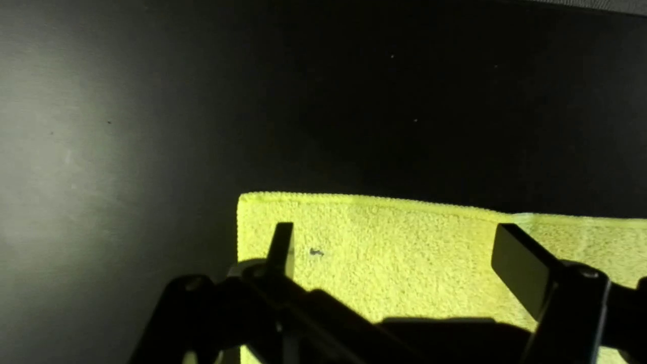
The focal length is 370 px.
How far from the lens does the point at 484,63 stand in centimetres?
20.7

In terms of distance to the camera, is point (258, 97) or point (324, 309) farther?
point (258, 97)

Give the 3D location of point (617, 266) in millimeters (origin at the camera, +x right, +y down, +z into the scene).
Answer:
(183, 53, 230)

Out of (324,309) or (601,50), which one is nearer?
(324,309)

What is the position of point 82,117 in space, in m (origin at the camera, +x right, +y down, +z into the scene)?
(-0.130, -0.035, 0.202)

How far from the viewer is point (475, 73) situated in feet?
0.681

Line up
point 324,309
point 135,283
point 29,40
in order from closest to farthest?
point 324,309, point 29,40, point 135,283

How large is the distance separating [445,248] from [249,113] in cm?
14.0

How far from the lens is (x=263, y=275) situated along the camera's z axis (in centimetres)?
11.3

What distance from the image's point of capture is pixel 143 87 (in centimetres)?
20.0

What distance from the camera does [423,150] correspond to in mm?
215

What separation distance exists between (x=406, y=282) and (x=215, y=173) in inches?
5.18

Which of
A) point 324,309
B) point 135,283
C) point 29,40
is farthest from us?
point 135,283

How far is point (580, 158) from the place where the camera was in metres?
0.222

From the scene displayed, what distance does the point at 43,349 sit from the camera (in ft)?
0.771

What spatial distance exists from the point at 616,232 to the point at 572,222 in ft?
0.097

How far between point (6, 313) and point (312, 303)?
239 millimetres

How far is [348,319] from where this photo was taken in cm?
8.7

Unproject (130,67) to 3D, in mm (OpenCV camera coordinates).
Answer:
(-102, -60, 198)

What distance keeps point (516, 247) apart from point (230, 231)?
0.152 metres

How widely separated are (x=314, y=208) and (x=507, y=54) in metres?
0.138

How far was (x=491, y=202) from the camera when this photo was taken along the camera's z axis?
0.225 metres
